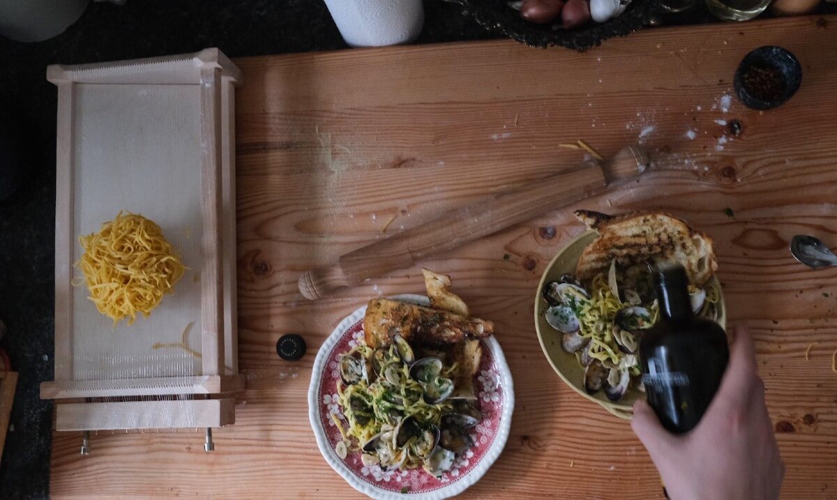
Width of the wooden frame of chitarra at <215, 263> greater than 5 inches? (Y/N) Y
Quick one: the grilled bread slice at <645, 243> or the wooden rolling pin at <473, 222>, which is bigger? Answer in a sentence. In the comparison of the grilled bread slice at <645, 243> and the wooden rolling pin at <473, 222>, the larger is the wooden rolling pin.
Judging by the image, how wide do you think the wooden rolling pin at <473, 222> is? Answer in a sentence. The span of the wooden rolling pin at <473, 222> from edge to edge is 1.6 inches.
